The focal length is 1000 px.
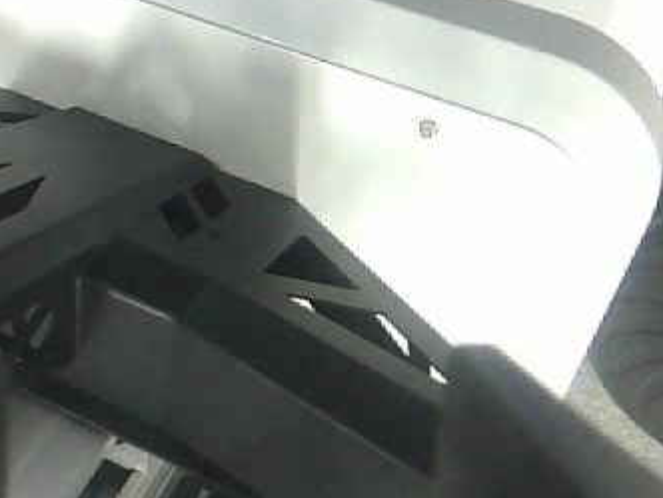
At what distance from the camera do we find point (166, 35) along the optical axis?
1.547 ft

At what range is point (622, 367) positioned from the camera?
123.0 cm

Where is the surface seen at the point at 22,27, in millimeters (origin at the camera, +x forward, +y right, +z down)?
(496, -159, -114)

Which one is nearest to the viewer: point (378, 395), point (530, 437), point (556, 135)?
point (530, 437)

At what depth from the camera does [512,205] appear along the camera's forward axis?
46.5 cm

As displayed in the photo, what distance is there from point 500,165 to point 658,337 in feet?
2.601

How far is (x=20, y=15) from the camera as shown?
493 millimetres

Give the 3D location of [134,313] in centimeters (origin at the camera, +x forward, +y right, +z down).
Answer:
(34.2, -6.8, 2.2)

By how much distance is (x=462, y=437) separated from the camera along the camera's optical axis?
0.116 metres

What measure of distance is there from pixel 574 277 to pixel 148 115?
8.67 inches

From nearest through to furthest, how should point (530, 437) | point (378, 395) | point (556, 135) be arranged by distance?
point (530, 437) < point (378, 395) < point (556, 135)

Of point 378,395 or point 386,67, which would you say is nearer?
point 378,395

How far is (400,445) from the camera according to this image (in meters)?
0.312

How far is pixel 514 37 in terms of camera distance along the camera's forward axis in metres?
0.453

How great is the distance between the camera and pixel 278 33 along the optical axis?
45.9 centimetres

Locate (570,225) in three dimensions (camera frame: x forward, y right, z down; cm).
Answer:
(46.5, 10.6, -1.2)

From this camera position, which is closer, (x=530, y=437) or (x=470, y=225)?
(x=530, y=437)

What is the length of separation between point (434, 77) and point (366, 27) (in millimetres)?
38

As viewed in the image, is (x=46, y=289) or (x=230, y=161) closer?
(x=46, y=289)

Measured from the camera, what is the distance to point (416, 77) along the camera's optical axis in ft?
1.484

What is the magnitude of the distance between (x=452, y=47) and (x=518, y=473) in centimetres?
37.0

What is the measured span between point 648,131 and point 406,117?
105mm

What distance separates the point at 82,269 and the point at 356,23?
180 millimetres
